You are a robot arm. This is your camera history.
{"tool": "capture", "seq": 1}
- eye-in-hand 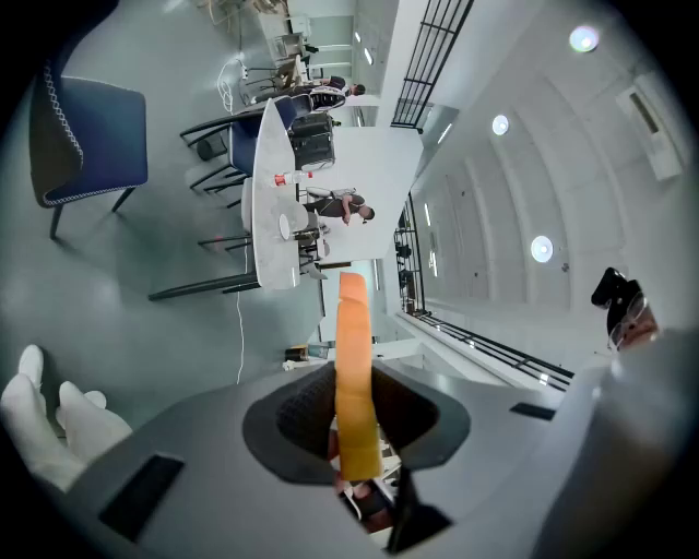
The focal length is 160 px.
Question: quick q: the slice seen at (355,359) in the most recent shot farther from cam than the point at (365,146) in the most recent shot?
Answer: no

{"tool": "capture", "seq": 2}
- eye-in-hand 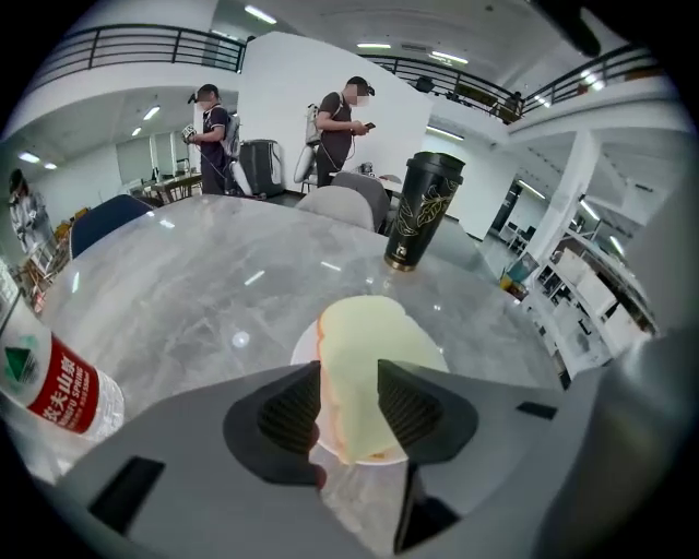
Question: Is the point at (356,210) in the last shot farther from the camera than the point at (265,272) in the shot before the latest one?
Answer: no

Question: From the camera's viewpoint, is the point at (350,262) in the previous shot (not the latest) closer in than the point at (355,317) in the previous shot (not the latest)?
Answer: no

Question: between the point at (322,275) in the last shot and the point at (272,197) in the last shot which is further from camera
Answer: point at (272,197) in the last shot

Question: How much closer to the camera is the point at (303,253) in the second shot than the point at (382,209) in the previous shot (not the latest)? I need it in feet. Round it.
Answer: 11

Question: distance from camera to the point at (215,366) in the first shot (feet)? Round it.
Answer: 4

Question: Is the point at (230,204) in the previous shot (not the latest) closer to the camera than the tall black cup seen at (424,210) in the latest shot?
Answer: no

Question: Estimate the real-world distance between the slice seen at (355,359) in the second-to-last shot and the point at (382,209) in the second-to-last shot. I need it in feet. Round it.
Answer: 13

